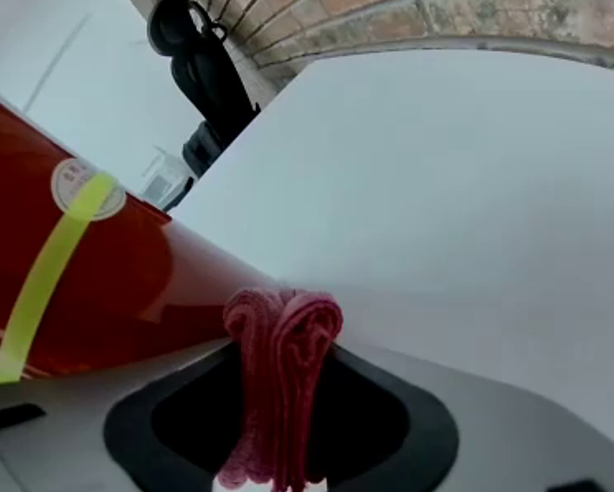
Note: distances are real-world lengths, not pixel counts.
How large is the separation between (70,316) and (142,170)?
2.786m

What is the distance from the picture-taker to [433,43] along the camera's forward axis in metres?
0.229

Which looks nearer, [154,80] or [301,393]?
[301,393]

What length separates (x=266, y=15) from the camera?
442 mm

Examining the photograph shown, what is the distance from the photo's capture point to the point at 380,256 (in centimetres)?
16.6

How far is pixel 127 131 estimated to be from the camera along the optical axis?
1923 mm

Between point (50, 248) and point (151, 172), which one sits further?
point (151, 172)

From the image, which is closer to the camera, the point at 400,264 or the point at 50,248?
the point at 50,248

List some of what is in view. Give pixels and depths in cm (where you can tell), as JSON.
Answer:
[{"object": "bunched pink-red cloth", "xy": [283, 377], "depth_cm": 8.7}, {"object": "yellow-green band", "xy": [51, 268]}]

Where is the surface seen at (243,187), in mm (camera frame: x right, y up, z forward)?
(-95, 87, 359)

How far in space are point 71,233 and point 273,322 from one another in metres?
0.080

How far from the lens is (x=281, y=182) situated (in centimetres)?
29.5

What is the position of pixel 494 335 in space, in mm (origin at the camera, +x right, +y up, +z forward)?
(90, -45, 106)

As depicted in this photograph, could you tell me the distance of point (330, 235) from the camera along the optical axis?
20.4 cm

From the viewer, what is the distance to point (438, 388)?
0.408 feet

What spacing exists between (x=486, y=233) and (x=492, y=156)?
0.059m

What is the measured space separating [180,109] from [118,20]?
105.5cm

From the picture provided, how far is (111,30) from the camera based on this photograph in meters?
1.352
